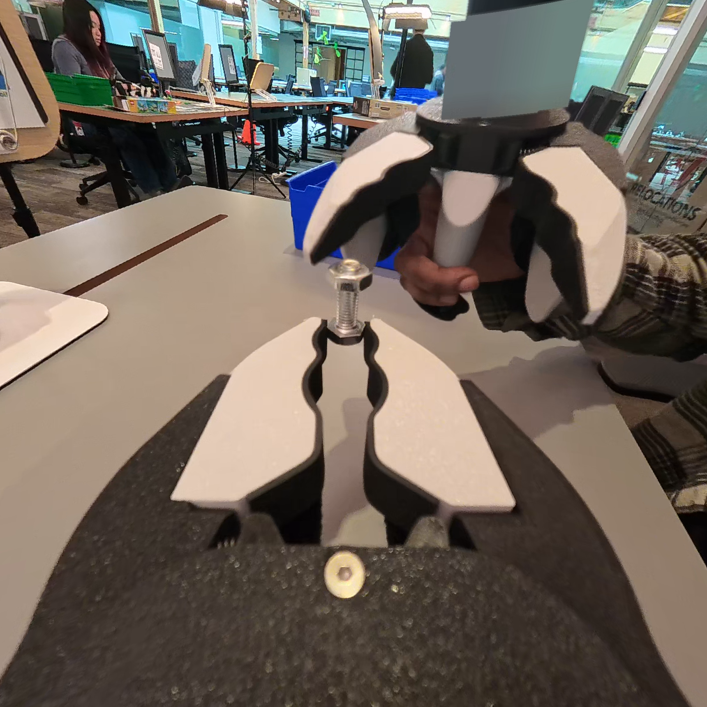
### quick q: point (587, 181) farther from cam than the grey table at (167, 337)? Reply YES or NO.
NO

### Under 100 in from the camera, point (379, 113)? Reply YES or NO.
YES

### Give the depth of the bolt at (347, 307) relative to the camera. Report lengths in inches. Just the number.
4.6

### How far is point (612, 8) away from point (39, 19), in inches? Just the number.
248.4

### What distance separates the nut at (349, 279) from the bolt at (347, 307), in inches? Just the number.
0.5

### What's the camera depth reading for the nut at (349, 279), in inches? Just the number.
4.2

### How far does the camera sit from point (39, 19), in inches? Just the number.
105.9

